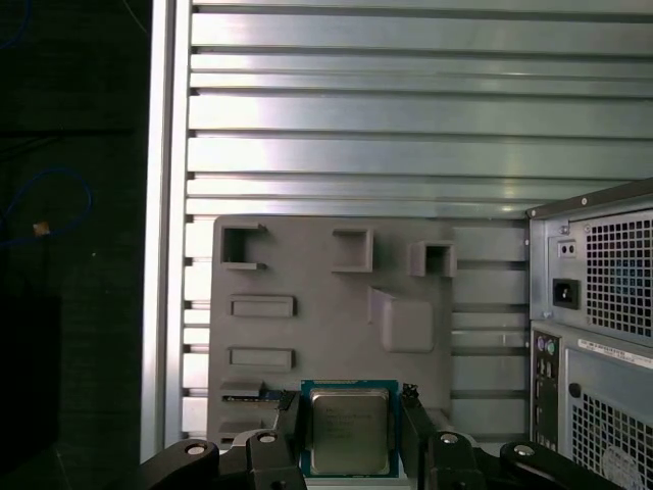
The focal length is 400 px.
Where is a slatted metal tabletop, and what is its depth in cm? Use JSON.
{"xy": [408, 123], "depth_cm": 37.8}
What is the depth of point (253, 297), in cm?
35.5
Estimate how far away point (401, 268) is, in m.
0.367
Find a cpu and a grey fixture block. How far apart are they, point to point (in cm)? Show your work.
Cpu: at (349, 434), depth: about 13.8 cm
Grey fixture block: at (327, 317), depth: about 36.4 cm
Offset in the image plane: about 0.8 cm
Depth offset = 36.4 - 13.8 = 22.6 cm
Total distance = sqrt(offset in the image plane^2 + depth offset^2) = sqrt(0.8^2 + 22.6^2) = 22.6 cm
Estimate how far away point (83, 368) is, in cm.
118.9
